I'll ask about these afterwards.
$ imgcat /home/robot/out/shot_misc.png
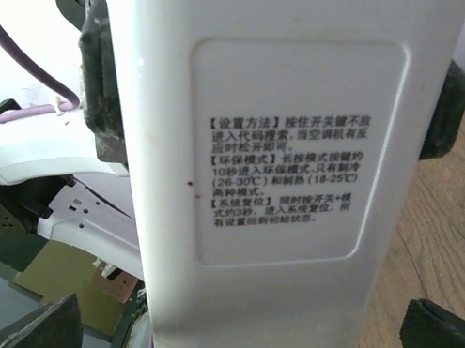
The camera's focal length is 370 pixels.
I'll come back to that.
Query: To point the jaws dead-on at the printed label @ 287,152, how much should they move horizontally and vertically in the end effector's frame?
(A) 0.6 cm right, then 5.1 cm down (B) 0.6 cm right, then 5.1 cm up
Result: B
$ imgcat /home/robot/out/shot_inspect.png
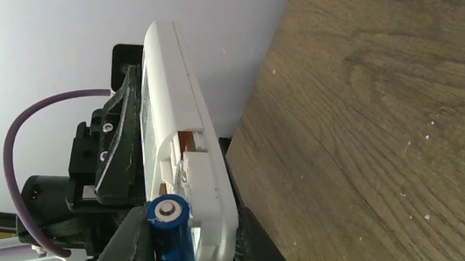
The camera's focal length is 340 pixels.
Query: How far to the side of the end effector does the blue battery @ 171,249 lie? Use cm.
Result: 0.9 cm left
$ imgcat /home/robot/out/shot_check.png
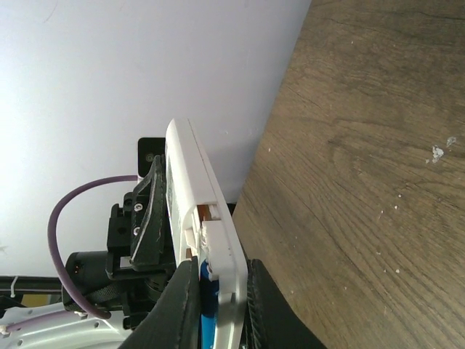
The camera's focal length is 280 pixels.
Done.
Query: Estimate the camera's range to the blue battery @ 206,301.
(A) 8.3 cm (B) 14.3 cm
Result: A
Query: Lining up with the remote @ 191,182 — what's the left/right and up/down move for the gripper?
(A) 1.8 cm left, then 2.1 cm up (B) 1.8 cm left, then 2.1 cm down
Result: A
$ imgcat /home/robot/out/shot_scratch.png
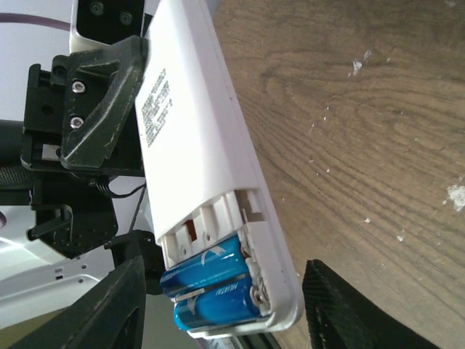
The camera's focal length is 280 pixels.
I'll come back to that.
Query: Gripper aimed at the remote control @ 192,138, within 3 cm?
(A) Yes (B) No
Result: B
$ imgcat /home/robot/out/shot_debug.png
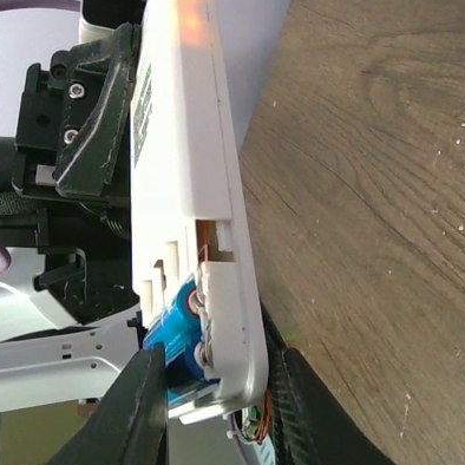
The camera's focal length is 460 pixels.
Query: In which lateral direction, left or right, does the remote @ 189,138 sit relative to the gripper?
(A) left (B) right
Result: A
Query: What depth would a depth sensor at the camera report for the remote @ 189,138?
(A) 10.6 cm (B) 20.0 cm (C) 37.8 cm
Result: A
